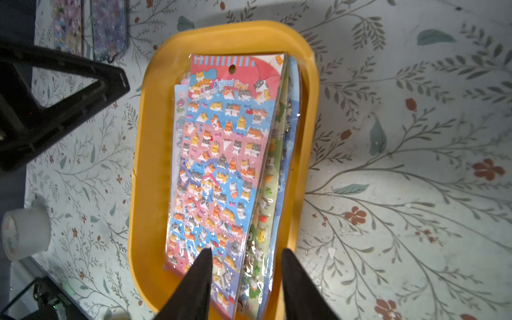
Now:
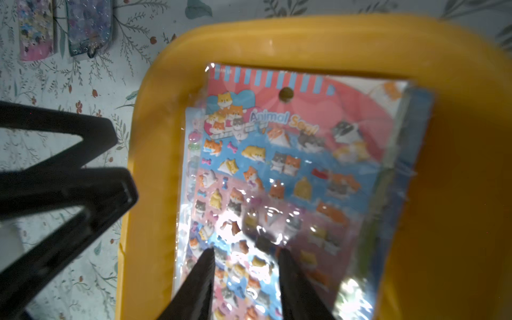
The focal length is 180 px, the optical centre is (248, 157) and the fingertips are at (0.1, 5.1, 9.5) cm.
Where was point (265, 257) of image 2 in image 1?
[223, 171]
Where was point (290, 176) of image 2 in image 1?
[235, 116]
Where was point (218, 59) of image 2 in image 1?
[194, 52]
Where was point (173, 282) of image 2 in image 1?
[169, 207]
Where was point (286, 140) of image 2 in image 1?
[232, 95]
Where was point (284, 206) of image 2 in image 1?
[232, 135]
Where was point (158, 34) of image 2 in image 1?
[159, 43]
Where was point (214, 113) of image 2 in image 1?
[194, 85]
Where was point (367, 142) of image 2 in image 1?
[269, 89]
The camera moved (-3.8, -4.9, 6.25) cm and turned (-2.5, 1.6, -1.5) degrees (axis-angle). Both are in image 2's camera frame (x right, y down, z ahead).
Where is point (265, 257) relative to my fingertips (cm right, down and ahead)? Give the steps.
Match in image 1: (223, 171)
Lens distortion: small
Without the rotation = (223, 171) rotated by (2.5, -1.6, 1.5) degrees = (218, 162)
Shift in y = 162 - 257 = -95 px
Pixels from centre = 162 - 157 = 5 px
Depth = (focal length · move down - pixels from centre · move ahead) / shift = (180 · (-4.9) - 5 · 6.25) / (-95) = (-882 - 31.25) / (-95) = -913.25 / (-95) = 9.6 cm
Right of the camera ≈ 0.9 cm
Down from the camera ≈ 5.0 cm
Offset = (right, down, depth) - fingertips = (0.9, 5.0, 9.6) - (0.1, 5.1, 9.5) = (0.8, -0.1, 0.1) cm
Between the fingers? yes
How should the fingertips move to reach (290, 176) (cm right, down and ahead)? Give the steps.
Match in image 1: (235, 116)
Lens distortion: small, but non-square pixels can throw off triangulation
Depth by eye ≈ 9.4 cm
Right of the camera = (x - centre x) · depth / focal length = (290 - 248) · 9.4 / 180 = 2.2 cm
Down from the camera = (y - centre y) · depth / focal length = (176 - 157) · 9.4 / 180 = 1.0 cm
Offset = (right, down, depth) - fingertips = (2.2, 1.0, 9.4) - (0.1, 5.1, 9.5) = (2.1, -4.1, -0.1) cm
Between the fingers? no
